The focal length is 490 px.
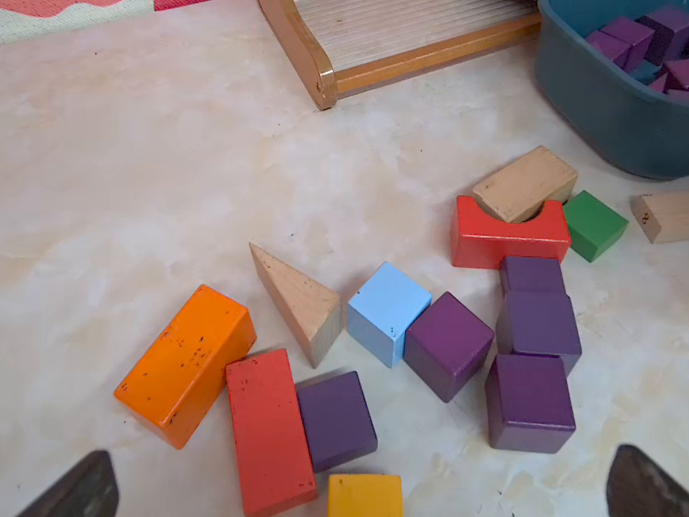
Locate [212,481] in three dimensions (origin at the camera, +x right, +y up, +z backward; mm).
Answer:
(-57, -89, -226)

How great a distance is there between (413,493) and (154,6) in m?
0.494

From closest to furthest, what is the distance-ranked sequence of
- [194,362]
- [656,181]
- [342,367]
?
[194,362], [342,367], [656,181]

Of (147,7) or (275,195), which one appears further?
(147,7)

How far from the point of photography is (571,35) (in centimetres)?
28.9

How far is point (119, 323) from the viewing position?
0.890 ft

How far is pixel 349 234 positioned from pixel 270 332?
0.241 ft

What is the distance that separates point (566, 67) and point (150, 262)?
0.953 ft

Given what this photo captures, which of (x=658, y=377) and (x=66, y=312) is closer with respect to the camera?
(x=658, y=377)

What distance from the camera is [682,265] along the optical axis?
0.273 metres

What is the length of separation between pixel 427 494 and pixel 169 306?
0.159 m

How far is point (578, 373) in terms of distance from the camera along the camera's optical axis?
0.800 feet

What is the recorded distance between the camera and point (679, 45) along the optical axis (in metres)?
0.352

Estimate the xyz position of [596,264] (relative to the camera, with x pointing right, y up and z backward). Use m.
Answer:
(0.144, -0.002, -0.276)

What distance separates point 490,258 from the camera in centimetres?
27.0

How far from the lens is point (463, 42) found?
362 mm

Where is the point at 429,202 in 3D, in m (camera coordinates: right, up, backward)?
(0.054, 0.034, -0.307)

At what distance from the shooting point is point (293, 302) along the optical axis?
0.785ft

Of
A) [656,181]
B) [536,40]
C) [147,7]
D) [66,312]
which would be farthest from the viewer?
[147,7]

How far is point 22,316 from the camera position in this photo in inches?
10.88

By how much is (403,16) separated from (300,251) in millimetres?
264

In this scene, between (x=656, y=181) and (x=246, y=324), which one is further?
(x=656, y=181)

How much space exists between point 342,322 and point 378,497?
0.084 m
